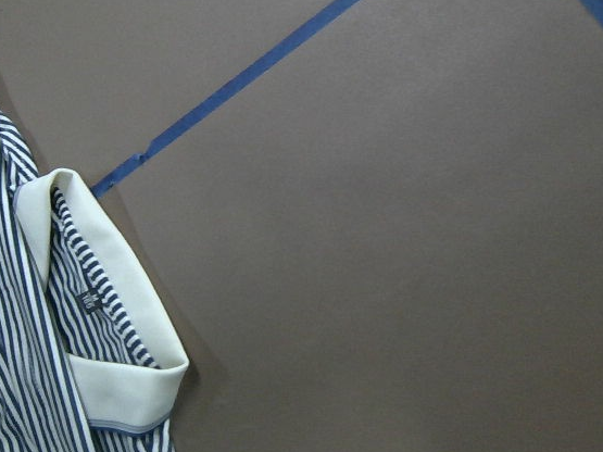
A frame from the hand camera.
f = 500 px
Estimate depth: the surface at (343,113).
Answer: About 29.0 cm from the camera.
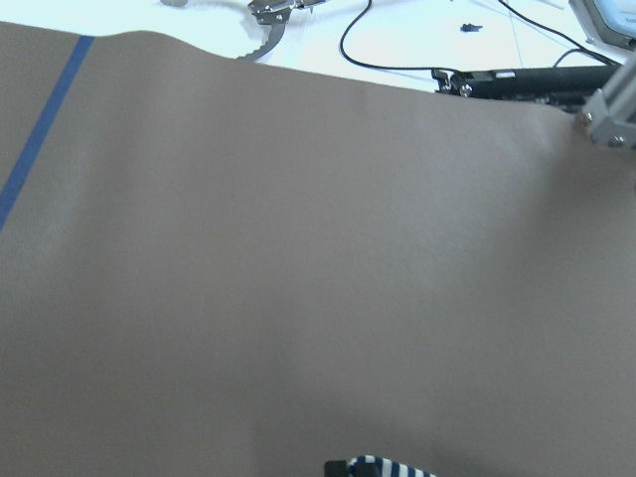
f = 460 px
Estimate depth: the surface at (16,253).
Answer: About 24.2 cm from the camera.
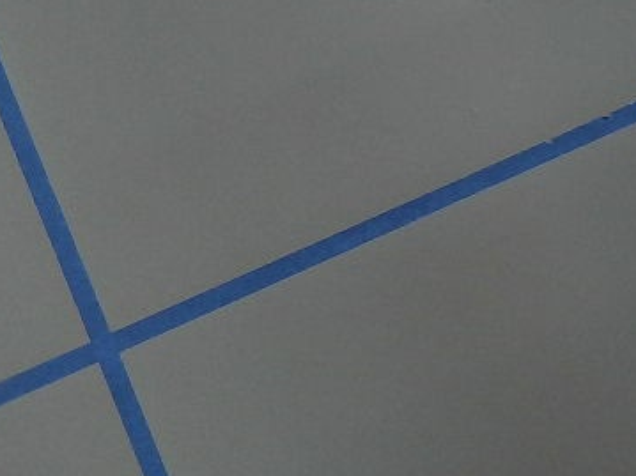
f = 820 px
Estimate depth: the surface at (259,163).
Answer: About 40.7 cm from the camera.
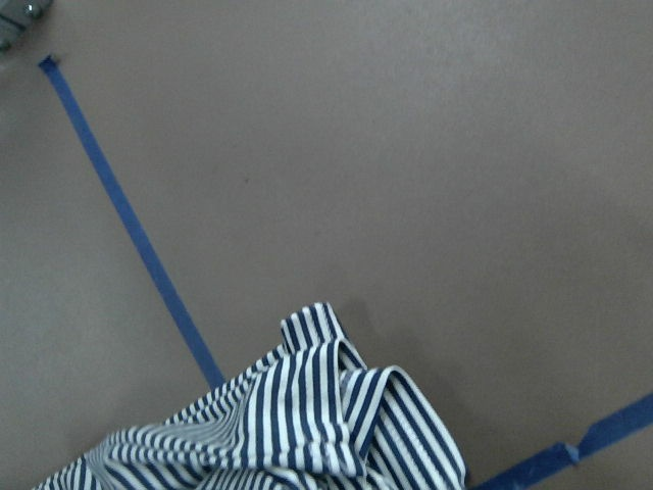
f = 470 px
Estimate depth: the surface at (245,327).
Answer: About 24.5 cm from the camera.
